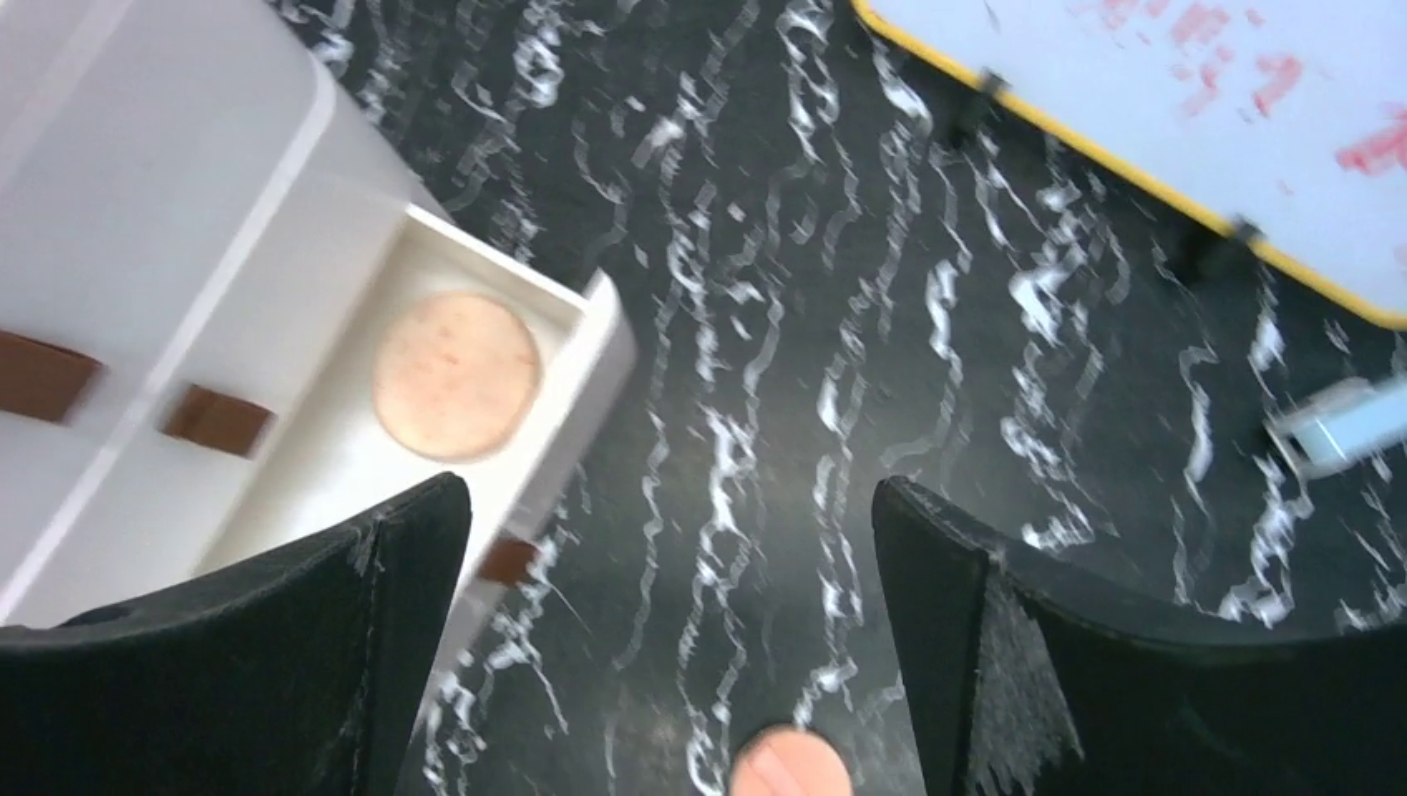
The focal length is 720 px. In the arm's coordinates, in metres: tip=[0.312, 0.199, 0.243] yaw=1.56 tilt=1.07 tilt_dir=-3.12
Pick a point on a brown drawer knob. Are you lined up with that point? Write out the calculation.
Brown drawer knob: at (218, 422)
Where the gripper would land if it went straight down: (709, 525)
Gap right in the image ≈ -0.175 m
Gap up in the image ≈ 0.034 m
Image right, in the arm's axes = (cos(yaw), sin(yaw)) = (cos(1.56), sin(1.56)) = (0.011, 1.000)
Image up, in the arm's axes = (-sin(yaw), cos(yaw)) = (-1.000, 0.011)
Move = gap right * image right + gap up * image up = -0.175 * (0.011, 1.000) + 0.034 * (-1.000, 0.011) = (-0.036, -0.175) m
Target = tip + move = (0.312, 0.199) + (-0.036, -0.175) = (0.276, 0.024) m
Distance to move = sqrt((-0.036)^2 + (-0.175)^2) = 0.179 m
Lined up (within 0.02 m)? 0.179 >= 0.02, so no
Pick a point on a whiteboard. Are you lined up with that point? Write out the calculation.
Whiteboard: at (1233, 100)
Where the gripper would land if it went straight down: (709, 525)
Gap right in the image ≈ 0.259 m
Gap up in the image ≈ 0.197 m
Image right, in the arm's axes = (cos(yaw), sin(yaw)) = (cos(1.56), sin(1.56)) = (0.011, 1.000)
Image up, in the arm's axes = (-sin(yaw), cos(yaw)) = (-1.000, 0.011)
Move = gap right * image right + gap up * image up = 0.259 * (0.011, 1.000) + 0.197 * (-1.000, 0.011) = (-0.194, 0.261) m
Target = tip + move = (0.312, 0.199) + (-0.194, 0.261) = (0.118, 0.460) m
Distance to move = sqrt((-0.194)^2 + 0.261^2) = 0.325 m
Lined up (within 0.02 m)? 0.325 >= 0.02, so no
